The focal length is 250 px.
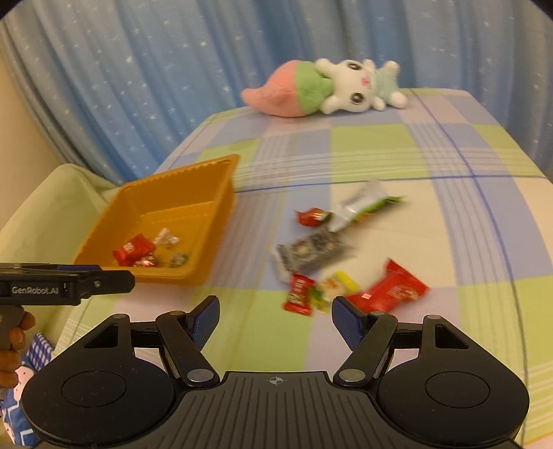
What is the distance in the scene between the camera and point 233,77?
27.86 inches

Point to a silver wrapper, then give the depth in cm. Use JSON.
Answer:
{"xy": [359, 203], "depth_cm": 28.9}

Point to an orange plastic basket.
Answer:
(221, 203)

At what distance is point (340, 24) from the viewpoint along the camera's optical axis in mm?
491

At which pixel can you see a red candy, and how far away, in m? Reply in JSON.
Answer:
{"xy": [310, 217], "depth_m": 0.308}

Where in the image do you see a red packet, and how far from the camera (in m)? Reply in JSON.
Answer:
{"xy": [389, 289], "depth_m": 0.208}

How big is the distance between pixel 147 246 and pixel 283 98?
38.8 cm

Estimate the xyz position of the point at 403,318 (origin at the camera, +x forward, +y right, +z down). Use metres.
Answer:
(0.213, 0.120, 0.074)

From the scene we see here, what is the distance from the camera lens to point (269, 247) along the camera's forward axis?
32.2 cm

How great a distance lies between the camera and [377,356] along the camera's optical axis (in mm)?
64

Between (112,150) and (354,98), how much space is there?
1150mm

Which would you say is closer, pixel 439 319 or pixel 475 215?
pixel 439 319

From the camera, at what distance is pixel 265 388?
0.174 feet

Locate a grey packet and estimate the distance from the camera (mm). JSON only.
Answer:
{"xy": [313, 254], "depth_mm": 269}

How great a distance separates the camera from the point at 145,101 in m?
0.795

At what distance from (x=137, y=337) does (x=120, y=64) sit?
104.1 cm

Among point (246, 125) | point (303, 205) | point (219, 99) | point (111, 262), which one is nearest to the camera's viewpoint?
point (303, 205)

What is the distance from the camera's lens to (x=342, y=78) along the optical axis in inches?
17.60

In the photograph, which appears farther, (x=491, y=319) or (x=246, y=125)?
(x=246, y=125)

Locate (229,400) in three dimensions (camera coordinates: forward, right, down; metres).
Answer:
(0.048, -0.010, 0.035)

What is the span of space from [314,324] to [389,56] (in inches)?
29.93

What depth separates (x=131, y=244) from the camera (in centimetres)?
36.8
